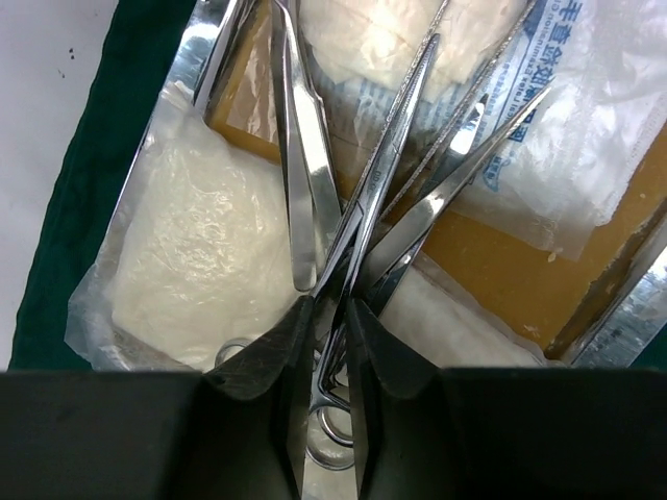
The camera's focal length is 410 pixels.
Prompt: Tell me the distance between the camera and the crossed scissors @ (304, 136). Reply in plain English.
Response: I'd say 143 mm.

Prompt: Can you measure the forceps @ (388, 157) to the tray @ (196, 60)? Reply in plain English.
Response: They're about 81 mm apart.

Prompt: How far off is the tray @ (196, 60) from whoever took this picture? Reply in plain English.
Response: I'd say 151 mm.

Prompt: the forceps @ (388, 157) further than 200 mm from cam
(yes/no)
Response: No.

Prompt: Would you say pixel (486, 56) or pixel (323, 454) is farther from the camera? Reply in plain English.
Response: Pixel (323, 454) is further away.

